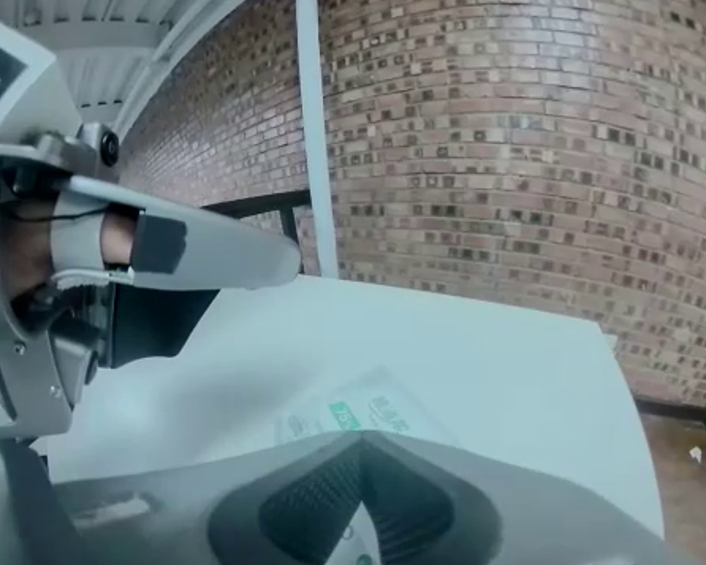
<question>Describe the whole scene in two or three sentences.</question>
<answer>A white table stands near a brick wall, with a pale flat packet with green print lying on it. Grey gripper hardware covers the bottom of the view, and more grey and black mechanical parts come in from the left. A light-coloured vertical pole runs up in front of the wall.</answer>
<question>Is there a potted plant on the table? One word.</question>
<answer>No</answer>
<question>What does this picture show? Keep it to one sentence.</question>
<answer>A wrist-camera view of grey gripper parts over a white table holding a pale packet with green print, with a brick wall behind.</answer>
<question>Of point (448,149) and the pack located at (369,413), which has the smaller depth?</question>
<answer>The nearer one is the pack located at (369,413).</answer>
